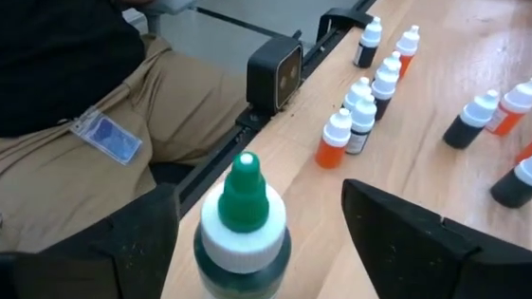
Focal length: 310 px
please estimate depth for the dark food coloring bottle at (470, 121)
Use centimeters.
22.3

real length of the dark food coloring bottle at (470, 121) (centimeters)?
4.8

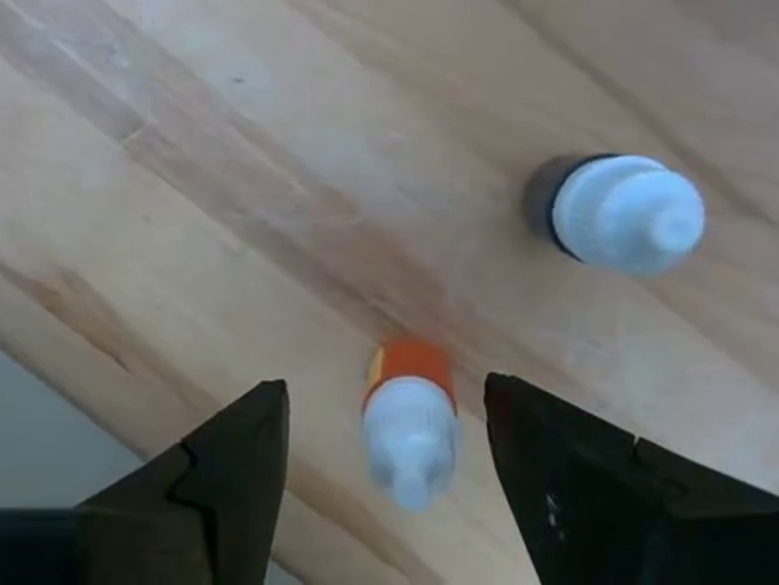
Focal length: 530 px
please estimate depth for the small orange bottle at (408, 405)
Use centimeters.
8.7

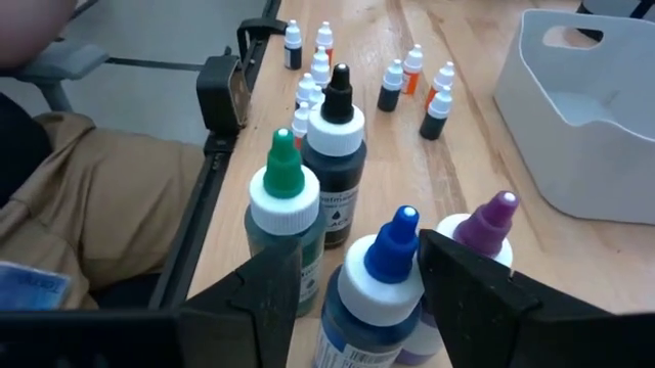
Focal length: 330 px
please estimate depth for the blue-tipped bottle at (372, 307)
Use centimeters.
10.1

